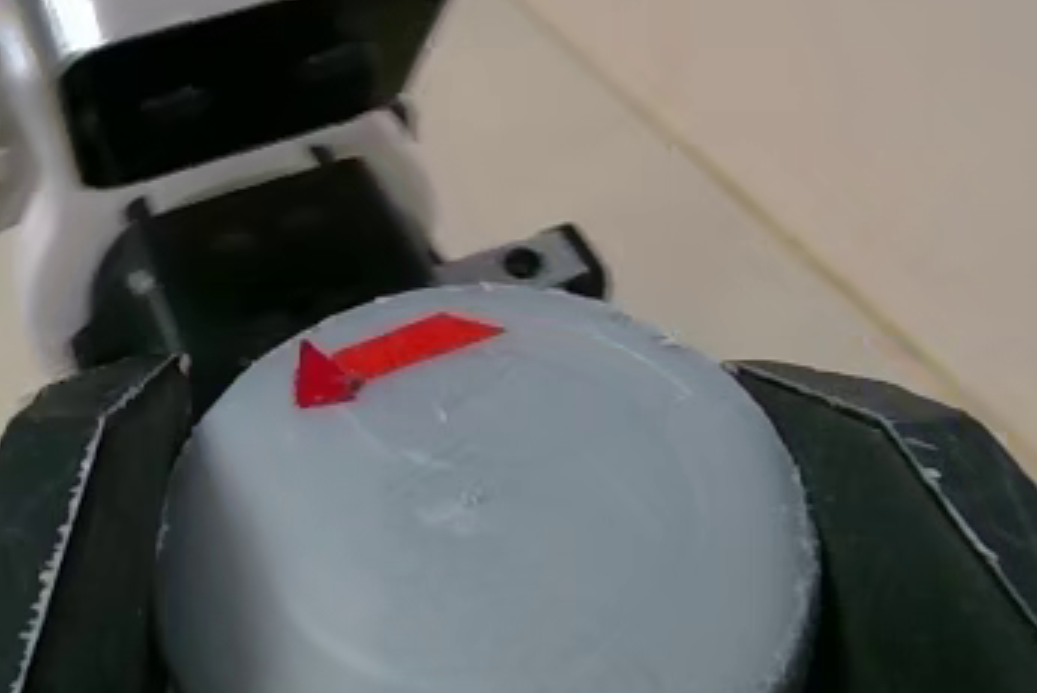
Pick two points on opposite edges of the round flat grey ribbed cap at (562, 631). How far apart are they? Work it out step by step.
Actual span ≈ 4.4 cm
Edges: (160, 571), (800, 668)
Span in pixels = sqrt((800 - 160)^2 + (668 - 571)^2) = 647 px
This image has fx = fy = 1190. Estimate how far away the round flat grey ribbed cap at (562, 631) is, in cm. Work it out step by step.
Depth = focal length * actual span / span in pixels = 1190 * 4.4 / 647 = 8.1 cm
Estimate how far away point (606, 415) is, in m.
0.089
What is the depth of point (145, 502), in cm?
8.6
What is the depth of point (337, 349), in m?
0.097
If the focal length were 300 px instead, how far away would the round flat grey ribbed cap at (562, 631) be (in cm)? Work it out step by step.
Depth = focal length * actual span / span in pixels = 300 * 4.4 / 647 = 2.0 cm
